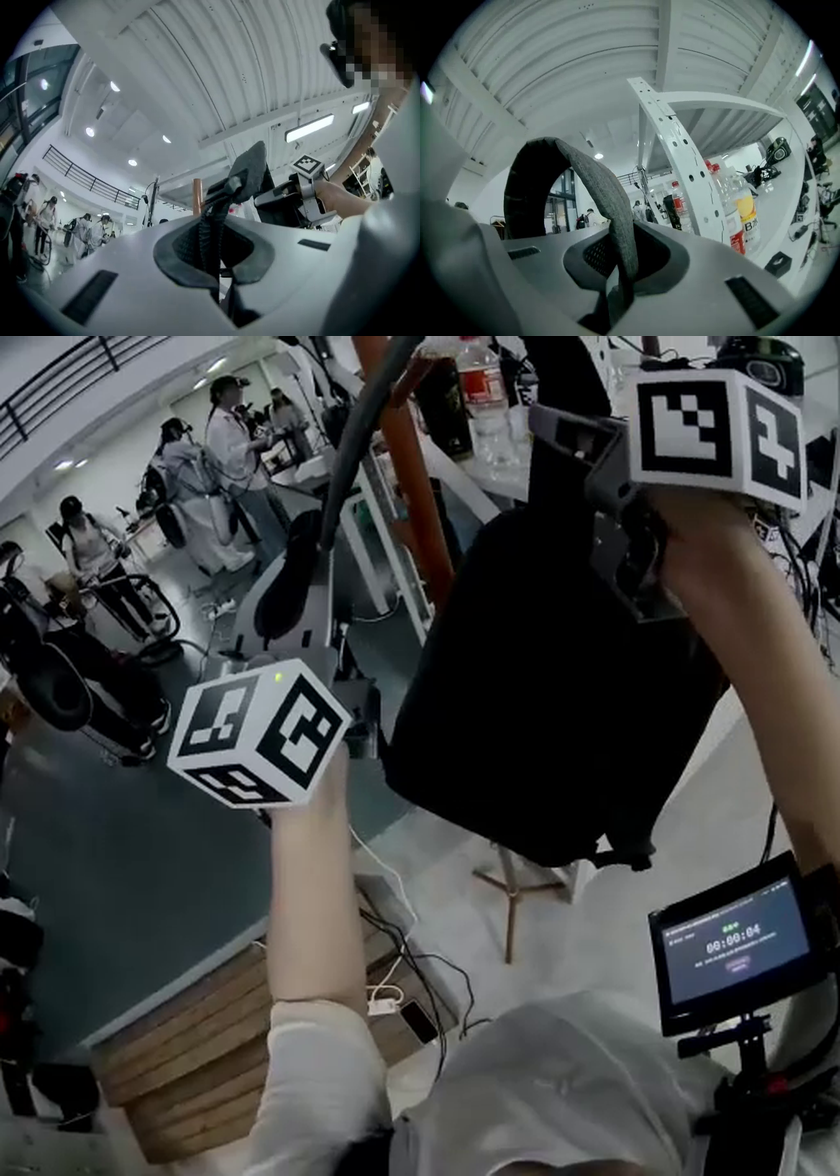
more distant of the spot at pixel (x=682, y=138) / the spot at pixel (x=660, y=96) ... The spot at pixel (x=660, y=96).
camera depth of the spot at pixel (x=674, y=125) ... 6.7 inches.
range delta the spot at pixel (x=665, y=89) minus the spot at pixel (x=694, y=199) ... 32.3 inches.
depth of the spot at pixel (x=689, y=140) ... 6.1 inches.
depth at the spot at pixel (x=578, y=90) ... 32.6 inches.
